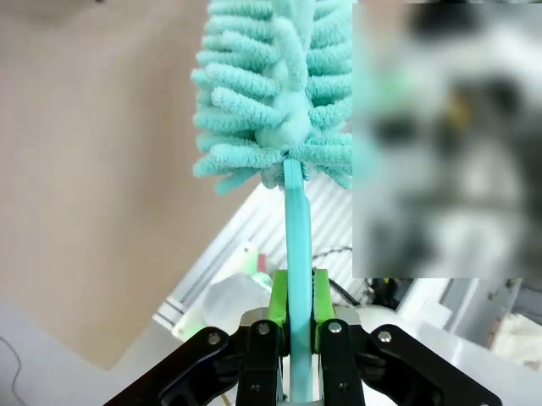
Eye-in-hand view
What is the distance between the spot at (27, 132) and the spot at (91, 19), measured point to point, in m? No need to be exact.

~0.18 m

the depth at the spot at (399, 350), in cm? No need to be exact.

~9 cm

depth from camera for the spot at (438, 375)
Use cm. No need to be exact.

~7 cm

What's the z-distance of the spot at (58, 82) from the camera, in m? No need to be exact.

~0.32 m

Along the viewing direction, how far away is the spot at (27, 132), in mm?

~305 mm

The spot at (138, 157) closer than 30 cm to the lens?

no

